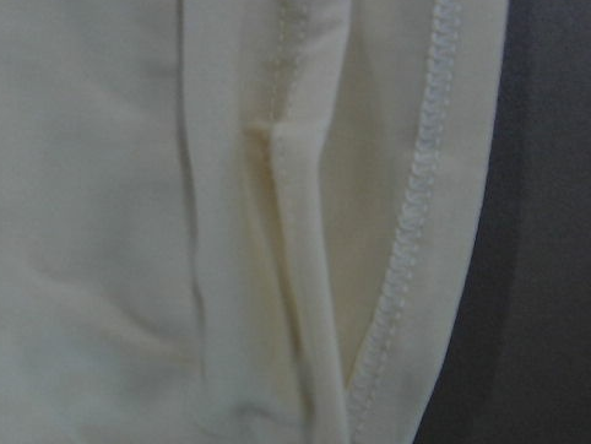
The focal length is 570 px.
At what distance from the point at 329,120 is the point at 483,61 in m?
0.042

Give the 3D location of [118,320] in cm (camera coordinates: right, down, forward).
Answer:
(-5.0, 2.8, 15.7)

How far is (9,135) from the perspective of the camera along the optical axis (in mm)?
160

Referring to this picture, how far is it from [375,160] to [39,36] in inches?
3.89

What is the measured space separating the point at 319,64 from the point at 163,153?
0.048m

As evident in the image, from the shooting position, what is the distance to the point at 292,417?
0.492 ft

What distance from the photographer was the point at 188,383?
0.156 m

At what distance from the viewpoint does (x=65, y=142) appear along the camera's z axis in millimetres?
158

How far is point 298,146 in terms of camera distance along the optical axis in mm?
150

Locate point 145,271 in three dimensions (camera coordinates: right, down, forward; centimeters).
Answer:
(-4.2, 1.4, 15.7)

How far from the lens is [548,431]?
0.152 m

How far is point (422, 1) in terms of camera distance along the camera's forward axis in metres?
0.148

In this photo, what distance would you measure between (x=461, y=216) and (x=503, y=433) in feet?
0.196

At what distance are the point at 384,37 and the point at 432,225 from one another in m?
0.051

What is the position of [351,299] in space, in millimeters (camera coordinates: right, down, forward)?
(15, 21, 152)

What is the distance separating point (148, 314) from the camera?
0.157m

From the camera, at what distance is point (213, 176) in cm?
15.2

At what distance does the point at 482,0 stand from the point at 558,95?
0.031m
